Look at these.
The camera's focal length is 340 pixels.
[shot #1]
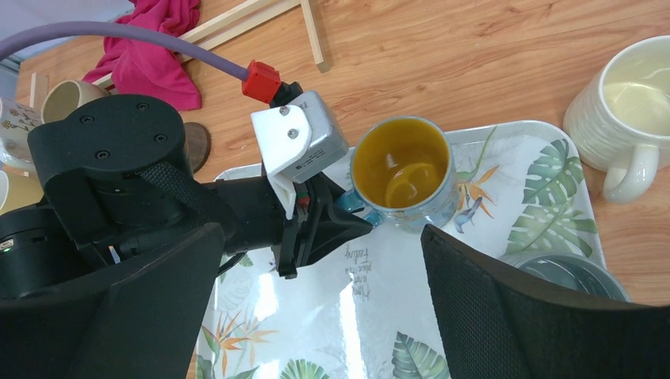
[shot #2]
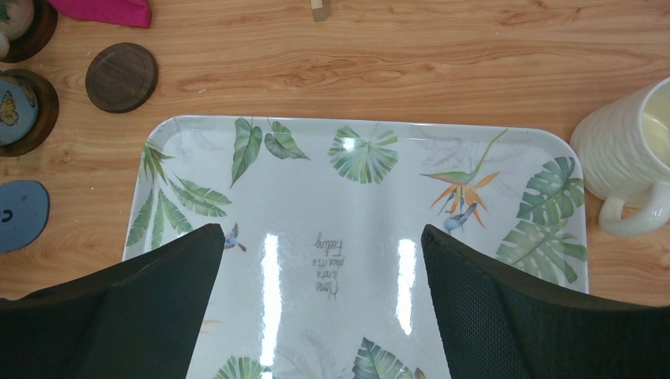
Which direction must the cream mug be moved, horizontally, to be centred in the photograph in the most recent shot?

Left

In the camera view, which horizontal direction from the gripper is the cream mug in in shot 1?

Right

